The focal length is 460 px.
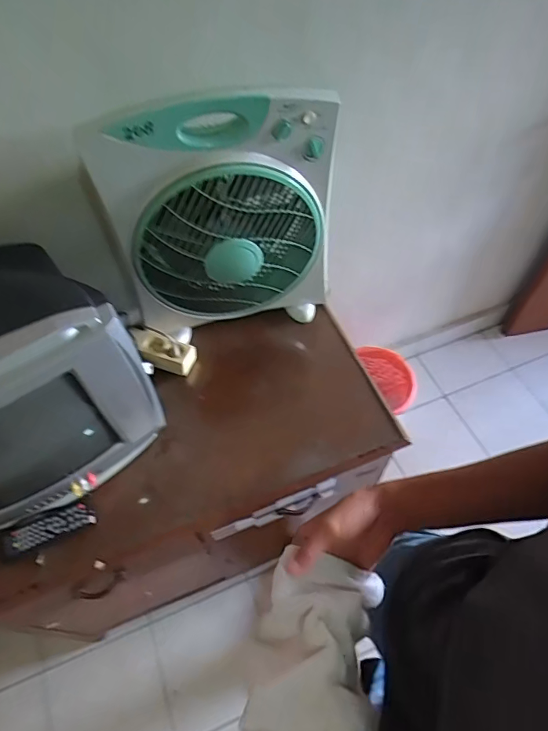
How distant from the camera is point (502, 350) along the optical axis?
180.3cm

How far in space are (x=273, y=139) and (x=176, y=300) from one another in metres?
0.339

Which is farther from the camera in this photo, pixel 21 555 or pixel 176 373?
pixel 176 373

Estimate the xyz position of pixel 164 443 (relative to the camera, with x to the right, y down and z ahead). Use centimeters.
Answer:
(-20.9, 15.0, 87.1)

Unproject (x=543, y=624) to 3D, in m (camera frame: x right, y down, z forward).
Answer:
(0.166, 0.160, 0.282)

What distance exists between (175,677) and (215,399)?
2.808ft

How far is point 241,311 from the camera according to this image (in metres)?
0.961

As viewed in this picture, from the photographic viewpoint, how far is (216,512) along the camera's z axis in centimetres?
83.7

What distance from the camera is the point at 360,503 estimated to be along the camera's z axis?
0.477 meters

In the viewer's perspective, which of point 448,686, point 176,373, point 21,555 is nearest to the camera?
point 448,686

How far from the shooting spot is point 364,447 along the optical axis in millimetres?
855

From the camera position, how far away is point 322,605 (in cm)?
44.0

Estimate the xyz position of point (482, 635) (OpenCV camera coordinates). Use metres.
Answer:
(0.155, 0.200, 0.339)

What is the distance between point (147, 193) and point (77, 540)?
1.921 ft

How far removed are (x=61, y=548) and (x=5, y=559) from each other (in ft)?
0.267

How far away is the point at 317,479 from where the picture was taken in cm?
83.4

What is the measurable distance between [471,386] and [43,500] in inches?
58.87

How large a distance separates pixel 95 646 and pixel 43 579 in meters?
0.680

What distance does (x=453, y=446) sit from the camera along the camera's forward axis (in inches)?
63.52

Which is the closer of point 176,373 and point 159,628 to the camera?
point 176,373

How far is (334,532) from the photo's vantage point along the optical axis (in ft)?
1.487

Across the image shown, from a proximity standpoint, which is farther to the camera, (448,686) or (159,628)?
(159,628)

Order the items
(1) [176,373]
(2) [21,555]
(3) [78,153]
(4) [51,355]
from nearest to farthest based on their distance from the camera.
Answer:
1. (4) [51,355]
2. (3) [78,153]
3. (2) [21,555]
4. (1) [176,373]
